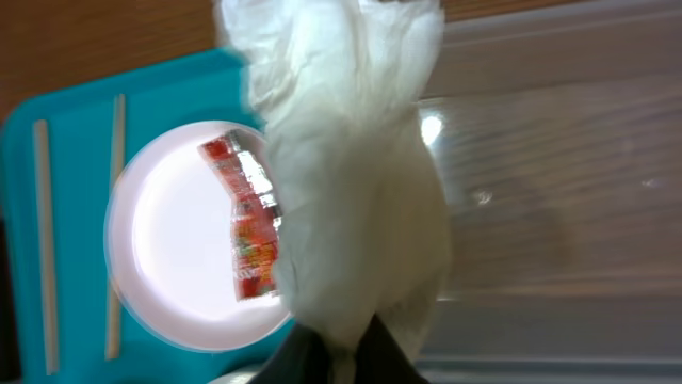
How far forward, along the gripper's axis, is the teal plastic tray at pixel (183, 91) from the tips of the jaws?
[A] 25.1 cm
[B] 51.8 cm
[A] 25.1 cm
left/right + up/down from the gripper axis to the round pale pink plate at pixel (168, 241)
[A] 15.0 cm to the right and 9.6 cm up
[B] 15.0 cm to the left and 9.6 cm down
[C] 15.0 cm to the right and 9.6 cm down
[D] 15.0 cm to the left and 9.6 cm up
[B] 15.0 cm to the left and 9.6 cm down
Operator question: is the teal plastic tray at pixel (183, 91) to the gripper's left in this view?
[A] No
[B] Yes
[B] Yes
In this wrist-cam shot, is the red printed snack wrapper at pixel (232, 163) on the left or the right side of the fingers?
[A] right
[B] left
[B] left
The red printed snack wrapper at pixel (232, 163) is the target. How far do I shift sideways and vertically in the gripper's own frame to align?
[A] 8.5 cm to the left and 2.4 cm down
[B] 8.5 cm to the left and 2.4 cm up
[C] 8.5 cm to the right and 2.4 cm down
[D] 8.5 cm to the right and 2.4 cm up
[A] 8.5 cm to the left and 2.4 cm down
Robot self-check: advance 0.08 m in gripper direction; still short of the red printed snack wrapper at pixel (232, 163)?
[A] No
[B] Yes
[B] Yes
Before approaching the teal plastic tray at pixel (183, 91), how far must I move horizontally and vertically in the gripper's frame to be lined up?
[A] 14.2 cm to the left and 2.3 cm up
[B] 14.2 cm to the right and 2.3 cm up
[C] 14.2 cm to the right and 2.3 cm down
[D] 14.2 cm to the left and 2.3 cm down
[A] 14.2 cm to the left and 2.3 cm up
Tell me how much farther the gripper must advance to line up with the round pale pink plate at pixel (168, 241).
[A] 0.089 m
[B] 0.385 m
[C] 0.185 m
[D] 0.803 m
[C] 0.185 m
